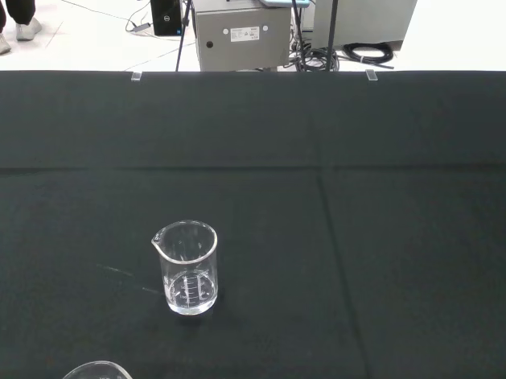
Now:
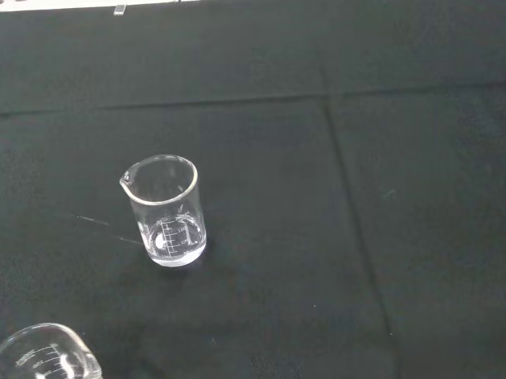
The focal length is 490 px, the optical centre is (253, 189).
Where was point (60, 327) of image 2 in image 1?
[113, 364]
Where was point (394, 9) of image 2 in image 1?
[377, 91]
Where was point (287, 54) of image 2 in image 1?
[285, 127]
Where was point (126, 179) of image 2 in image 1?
[156, 239]
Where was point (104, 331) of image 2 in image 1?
[132, 370]
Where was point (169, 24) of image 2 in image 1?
[181, 93]
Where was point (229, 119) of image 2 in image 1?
[235, 184]
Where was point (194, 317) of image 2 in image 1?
[208, 360]
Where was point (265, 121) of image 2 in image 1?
[266, 187]
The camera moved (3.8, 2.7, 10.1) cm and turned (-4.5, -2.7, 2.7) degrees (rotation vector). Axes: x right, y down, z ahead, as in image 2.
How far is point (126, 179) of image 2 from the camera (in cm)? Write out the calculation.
Same point in image 1: (156, 239)
Lens distortion: small
Corrected for the turn = (156, 239) rotated by (4.5, 2.7, -2.7) degrees = (182, 204)
Shift in x = 182 - 126 = 56 px
Pixels from centre = 182 - 253 = -71 px
Depth = (focal length * move right - pixels from centre * move ahead) / shift = (490 * 3.8 - (-71) * 10.1) / 56 = (1862 - (-717.1)) / 56 = 2579.1 / 56 = 46.1 cm
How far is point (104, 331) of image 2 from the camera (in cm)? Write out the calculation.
Same point in image 1: (132, 370)
Lens distortion: small
Corrected for the turn = (132, 370) rotated by (4.5, 2.7, -2.7) degrees = (166, 331)
Shift in x = 166 - 104 = 62 px
Pixels from centre = 166 - 253 = -87 px
Depth = (focal length * move right - pixels from centre * move ahead) / shift = (490 * 3.8 - (-87) * 10.1) / 62 = (1862 - (-878.7)) / 62 = 2740.7 / 62 = 44.2 cm
